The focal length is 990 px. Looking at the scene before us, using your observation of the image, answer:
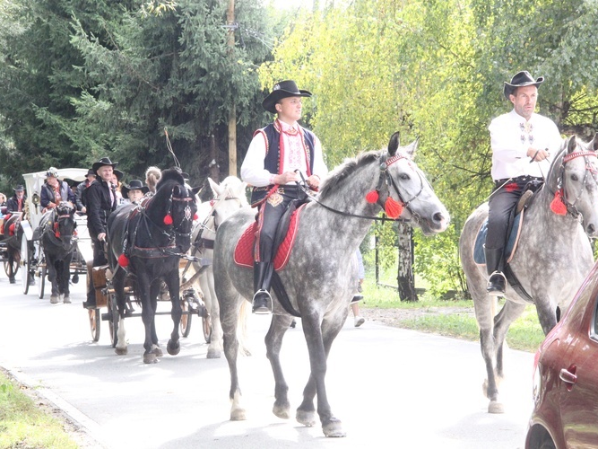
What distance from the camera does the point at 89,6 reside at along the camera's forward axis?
42.2 metres

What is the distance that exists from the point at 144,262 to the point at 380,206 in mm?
5597

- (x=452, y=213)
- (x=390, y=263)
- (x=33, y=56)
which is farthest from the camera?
(x=33, y=56)

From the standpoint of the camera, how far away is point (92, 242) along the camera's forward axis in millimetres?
15727

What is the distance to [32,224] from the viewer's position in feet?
83.5

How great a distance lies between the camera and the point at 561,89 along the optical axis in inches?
667

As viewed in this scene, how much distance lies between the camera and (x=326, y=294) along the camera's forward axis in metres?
8.25

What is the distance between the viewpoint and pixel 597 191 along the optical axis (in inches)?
316

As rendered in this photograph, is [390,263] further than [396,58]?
Yes

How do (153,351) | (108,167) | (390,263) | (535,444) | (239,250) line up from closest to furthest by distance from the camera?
(535,444) < (239,250) < (153,351) < (108,167) < (390,263)

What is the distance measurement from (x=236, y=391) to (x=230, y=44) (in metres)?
24.9

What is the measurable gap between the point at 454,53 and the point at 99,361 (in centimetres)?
1071

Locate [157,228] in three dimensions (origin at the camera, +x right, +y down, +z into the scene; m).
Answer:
(-1.86, 0.05, 13.04)

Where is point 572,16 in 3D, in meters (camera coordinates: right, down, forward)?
(4.53, -3.44, 16.38)

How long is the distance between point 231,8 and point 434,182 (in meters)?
14.7

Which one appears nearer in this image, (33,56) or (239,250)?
(239,250)

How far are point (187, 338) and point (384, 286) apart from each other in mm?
14018

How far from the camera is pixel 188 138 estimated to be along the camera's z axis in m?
33.5

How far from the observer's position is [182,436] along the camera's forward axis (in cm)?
825

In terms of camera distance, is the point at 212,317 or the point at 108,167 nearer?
the point at 212,317

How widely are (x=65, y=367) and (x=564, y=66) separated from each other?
907 centimetres

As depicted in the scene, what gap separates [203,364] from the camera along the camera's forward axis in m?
12.5

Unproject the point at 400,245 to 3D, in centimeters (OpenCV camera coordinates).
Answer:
(242, 50, 2367)
